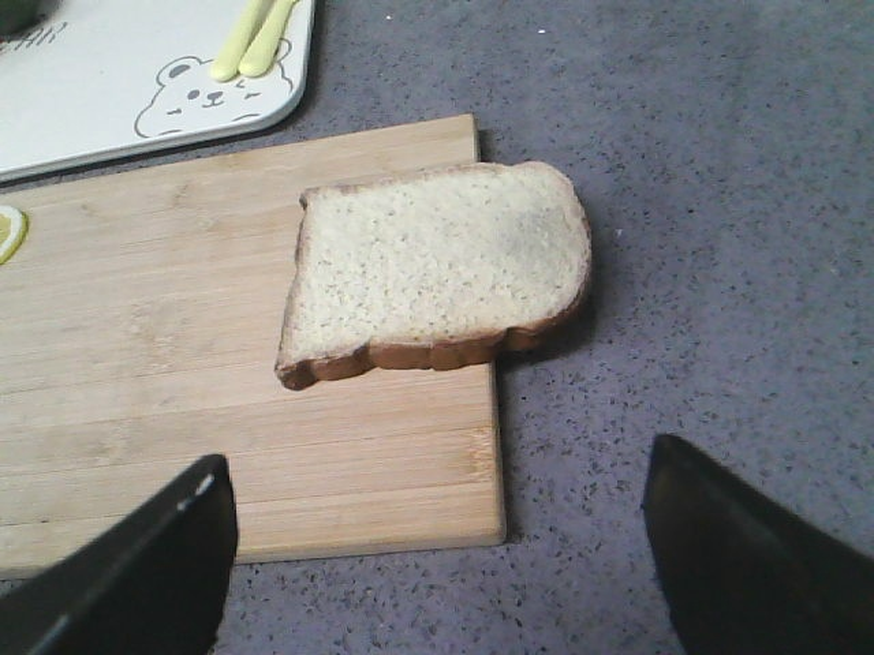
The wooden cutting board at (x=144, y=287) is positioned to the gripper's left.
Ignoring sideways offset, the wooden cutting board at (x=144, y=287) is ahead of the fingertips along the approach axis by twenty-four centimetres.
